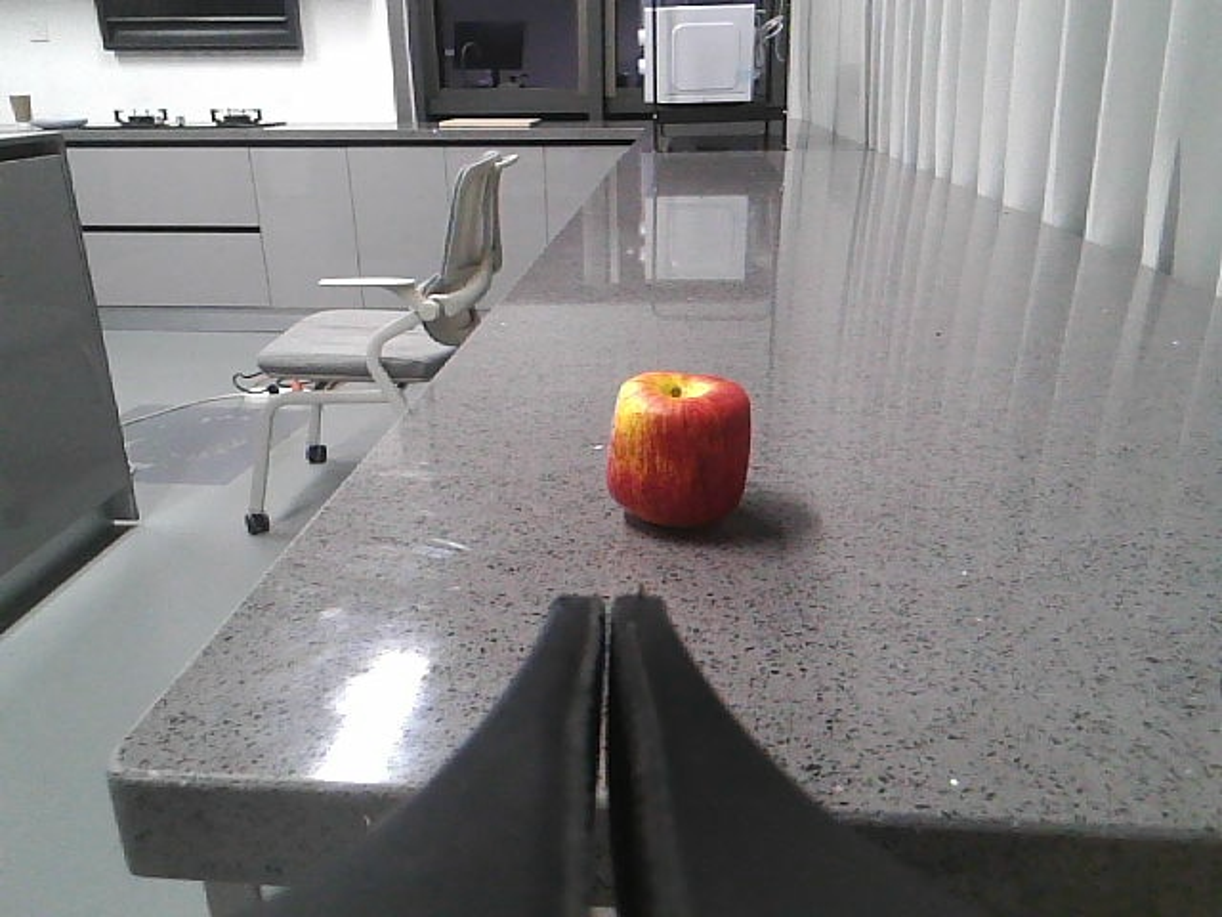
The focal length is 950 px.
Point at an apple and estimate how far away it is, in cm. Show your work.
Pixel: (678, 449)
Endpoints: (670, 528), (687, 373)
Apparent size = √((687 − 670)² + (528 − 373)²) = 156 px
Real size ≈ 7.5 cm
Distance from the camera = focal length × real size ÷ apparent size = 950 × 7.5 ÷ 156 = 45.7 cm
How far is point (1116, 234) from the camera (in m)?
1.16
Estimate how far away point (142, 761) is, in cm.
30.0
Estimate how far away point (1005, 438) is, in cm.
55.5
